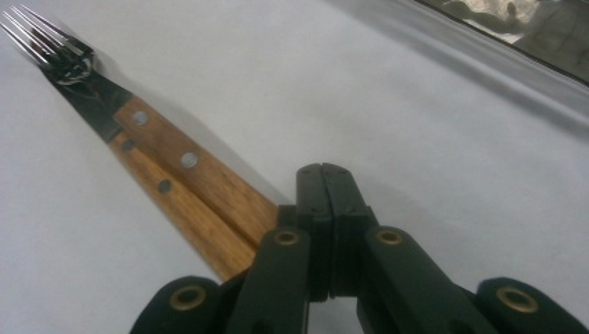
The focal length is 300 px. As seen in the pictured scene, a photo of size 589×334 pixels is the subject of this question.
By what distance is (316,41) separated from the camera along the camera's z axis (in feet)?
0.499

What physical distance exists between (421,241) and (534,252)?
0.039 metres

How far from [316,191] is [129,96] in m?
0.093

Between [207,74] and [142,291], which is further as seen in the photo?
[207,74]

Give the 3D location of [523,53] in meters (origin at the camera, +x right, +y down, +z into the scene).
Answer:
(0.102, -0.051, 0.134)

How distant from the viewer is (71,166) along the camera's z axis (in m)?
0.138

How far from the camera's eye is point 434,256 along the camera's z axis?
110 millimetres

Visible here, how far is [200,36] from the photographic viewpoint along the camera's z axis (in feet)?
0.526

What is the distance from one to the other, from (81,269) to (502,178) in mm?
171

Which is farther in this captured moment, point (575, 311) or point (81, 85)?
point (81, 85)

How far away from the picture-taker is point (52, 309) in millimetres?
115

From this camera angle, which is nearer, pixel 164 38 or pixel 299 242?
pixel 299 242

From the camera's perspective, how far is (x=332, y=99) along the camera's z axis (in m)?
0.139

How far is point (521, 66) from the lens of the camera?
0.134 meters

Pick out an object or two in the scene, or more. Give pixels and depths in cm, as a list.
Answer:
- handles (195, 188): 9.7 cm

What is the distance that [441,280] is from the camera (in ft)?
0.181

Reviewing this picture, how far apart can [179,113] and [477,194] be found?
0.437 ft

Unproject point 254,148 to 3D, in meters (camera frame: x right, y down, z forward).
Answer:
(-0.017, -0.008, 0.133)
